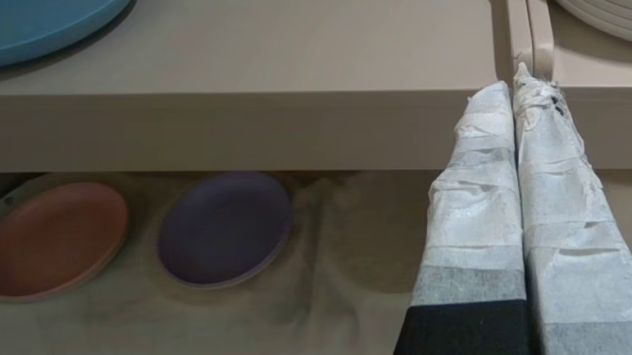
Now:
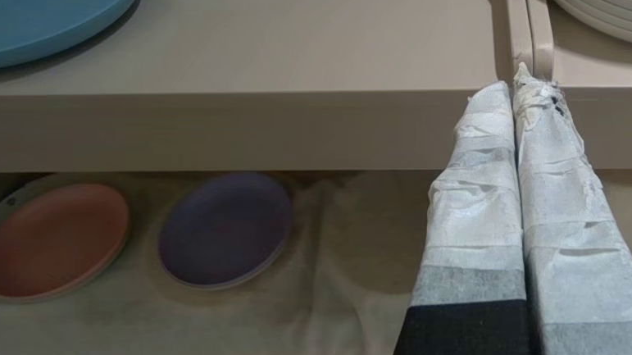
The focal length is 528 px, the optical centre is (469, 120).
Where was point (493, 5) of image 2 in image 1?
[492, 4]
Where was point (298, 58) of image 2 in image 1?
[297, 58]
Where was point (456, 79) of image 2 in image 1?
[457, 79]
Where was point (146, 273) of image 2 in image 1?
[145, 272]
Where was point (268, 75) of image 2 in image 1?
[266, 74]
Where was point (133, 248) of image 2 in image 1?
[131, 248]
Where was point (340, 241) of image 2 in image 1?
[339, 240]
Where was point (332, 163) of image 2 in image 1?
[331, 163]
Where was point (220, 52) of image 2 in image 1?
[218, 51]
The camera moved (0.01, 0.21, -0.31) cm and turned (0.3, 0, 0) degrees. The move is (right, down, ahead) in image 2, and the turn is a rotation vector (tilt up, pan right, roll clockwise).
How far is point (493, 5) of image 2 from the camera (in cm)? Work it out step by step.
Match in image 1: (492, 4)
Lens distortion: small
Corrected for the turn = (492, 4) rotated by (-0.3, 0, 0) degrees = (492, 7)
Parallax in y = 7 − 5 = 2 px, too small to triangulate
Depth by eye ≈ 44.6 cm
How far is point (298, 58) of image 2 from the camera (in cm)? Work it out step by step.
Match in image 1: (297, 58)
Lens distortion: small
Corrected for the turn = (297, 58) rotated by (-0.3, 0, 0) degrees = (297, 61)
Parallax in y = 61 − 58 = 3 px, too small to triangulate
Depth by eye ≈ 40.0 cm
